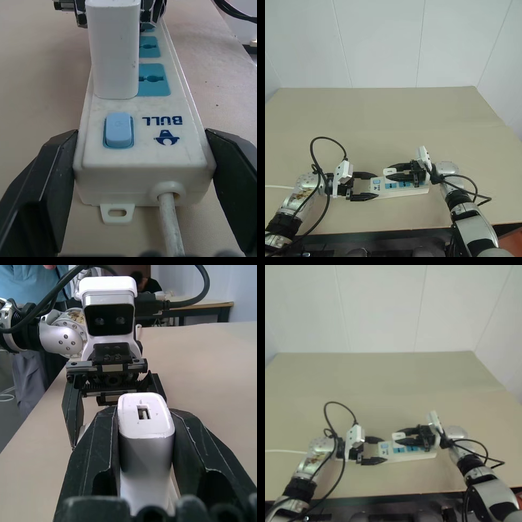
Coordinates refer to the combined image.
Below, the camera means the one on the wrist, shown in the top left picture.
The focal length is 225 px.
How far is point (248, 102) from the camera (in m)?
0.166
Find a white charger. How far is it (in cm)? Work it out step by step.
Pixel: (114, 40)
Edges: (89, 41), (138, 41)
Apparent size = 138 - 89 = 49 px
Actual size ≈ 2.1 cm
Depth = focal length * actual size / apparent size = 225 * 2.1 / 49 = 9.6 cm
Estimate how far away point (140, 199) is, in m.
0.099
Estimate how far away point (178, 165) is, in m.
0.085
